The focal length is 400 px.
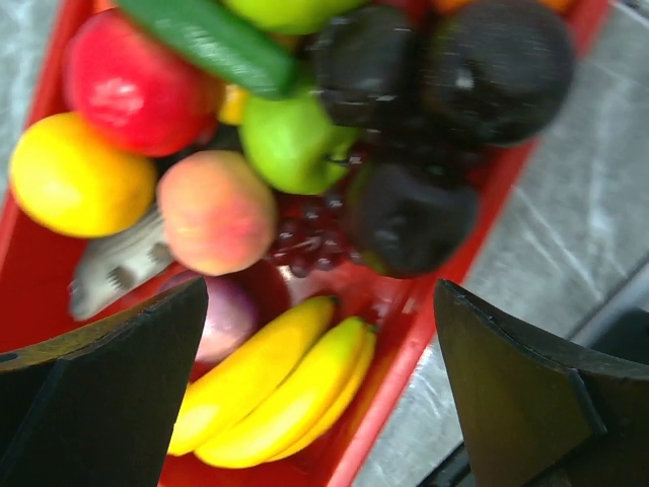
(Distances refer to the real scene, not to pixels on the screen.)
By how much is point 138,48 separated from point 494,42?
16.9 cm

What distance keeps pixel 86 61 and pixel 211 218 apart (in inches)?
4.04

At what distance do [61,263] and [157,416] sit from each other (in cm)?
26.9

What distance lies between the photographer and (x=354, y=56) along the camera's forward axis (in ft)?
0.575

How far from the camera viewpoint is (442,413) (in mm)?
299

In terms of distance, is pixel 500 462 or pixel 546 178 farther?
pixel 546 178

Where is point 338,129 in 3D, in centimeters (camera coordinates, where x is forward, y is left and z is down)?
(22.3, -0.3, -6.3)

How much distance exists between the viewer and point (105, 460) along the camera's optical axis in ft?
0.287

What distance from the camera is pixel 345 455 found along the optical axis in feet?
0.767

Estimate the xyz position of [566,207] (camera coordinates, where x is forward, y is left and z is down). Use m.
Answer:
(0.267, -0.158, -0.023)

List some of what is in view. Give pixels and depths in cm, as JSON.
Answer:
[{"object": "red apple", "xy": [132, 81], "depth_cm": 20.5}, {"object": "yellow fruit", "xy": [76, 175], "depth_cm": 23.3}, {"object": "bananas", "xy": [279, 391], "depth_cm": 25.3}]

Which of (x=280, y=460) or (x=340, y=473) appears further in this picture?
(x=280, y=460)

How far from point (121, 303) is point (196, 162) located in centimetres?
17.3

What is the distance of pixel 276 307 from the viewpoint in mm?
314

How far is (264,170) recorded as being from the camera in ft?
0.785

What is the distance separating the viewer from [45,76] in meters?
0.254

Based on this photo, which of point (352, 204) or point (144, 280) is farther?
point (144, 280)

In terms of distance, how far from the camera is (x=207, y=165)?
24.1cm
